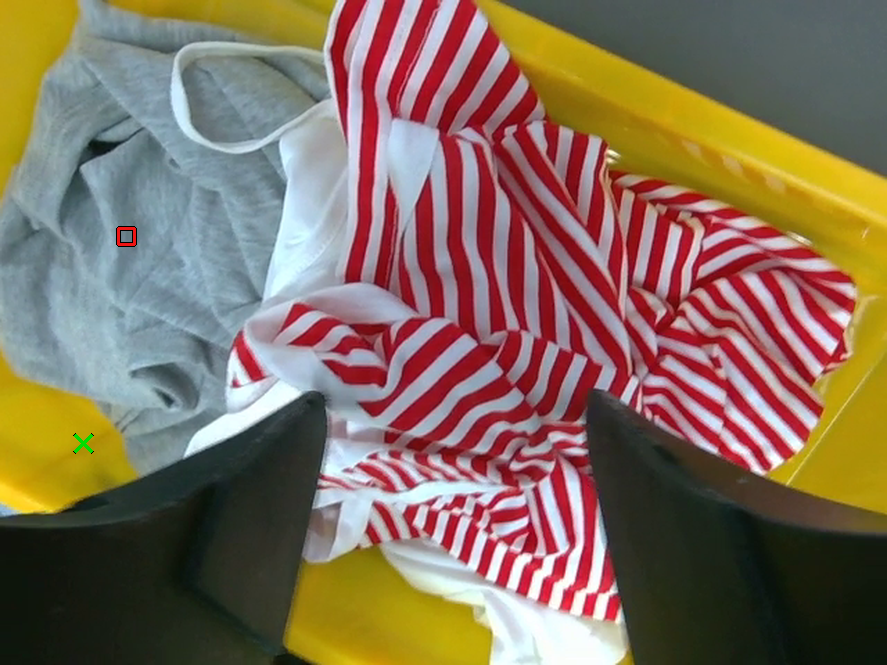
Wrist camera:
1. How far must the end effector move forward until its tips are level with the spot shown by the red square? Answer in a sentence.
Looking down the gripper's axis, the fingertips are behind the spot shown by the red square by 81mm.
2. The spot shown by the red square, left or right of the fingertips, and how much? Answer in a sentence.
The arm's lateral step to align the jaws with the spot shown by the red square is 128mm left.
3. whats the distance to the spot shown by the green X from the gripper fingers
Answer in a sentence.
The gap between the jaw tips and the spot shown by the green X is about 201mm.
